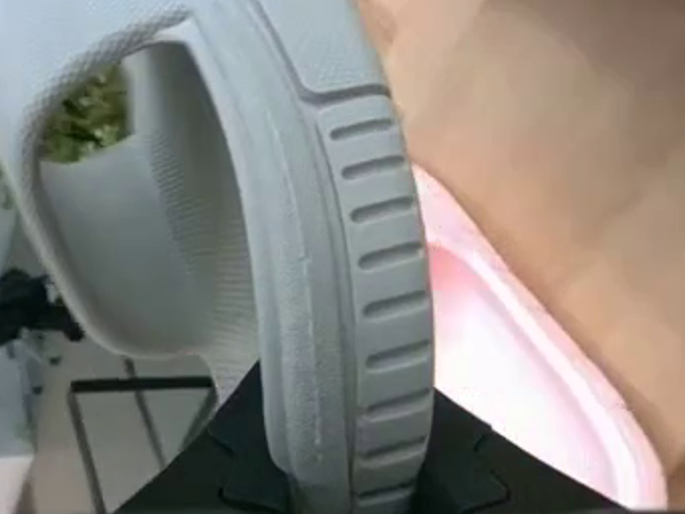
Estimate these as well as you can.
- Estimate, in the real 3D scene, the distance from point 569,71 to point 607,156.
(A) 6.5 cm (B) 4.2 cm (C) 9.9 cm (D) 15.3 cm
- (B)
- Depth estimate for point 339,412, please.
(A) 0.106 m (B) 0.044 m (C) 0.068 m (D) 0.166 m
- (C)
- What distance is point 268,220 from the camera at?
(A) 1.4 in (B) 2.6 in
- (B)
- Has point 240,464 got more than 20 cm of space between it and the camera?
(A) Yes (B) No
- (B)
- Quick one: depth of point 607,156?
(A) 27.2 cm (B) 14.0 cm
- (A)
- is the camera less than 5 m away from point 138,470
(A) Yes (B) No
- (A)
